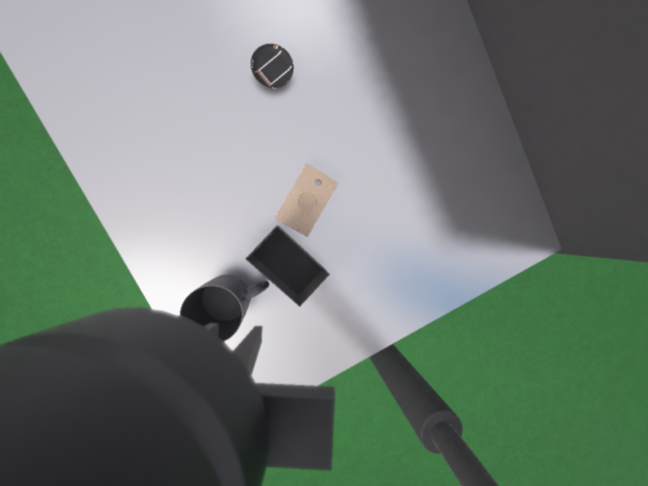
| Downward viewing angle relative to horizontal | 82° |
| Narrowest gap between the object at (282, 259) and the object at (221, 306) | 0.6cm |
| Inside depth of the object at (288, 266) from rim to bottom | 6.5cm |
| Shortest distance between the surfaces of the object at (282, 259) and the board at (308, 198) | 0.7cm |
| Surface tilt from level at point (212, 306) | 1° |
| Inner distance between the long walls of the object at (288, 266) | 6.8cm |
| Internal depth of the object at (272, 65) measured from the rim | 0.9cm |
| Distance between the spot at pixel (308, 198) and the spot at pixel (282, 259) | 11.8cm |
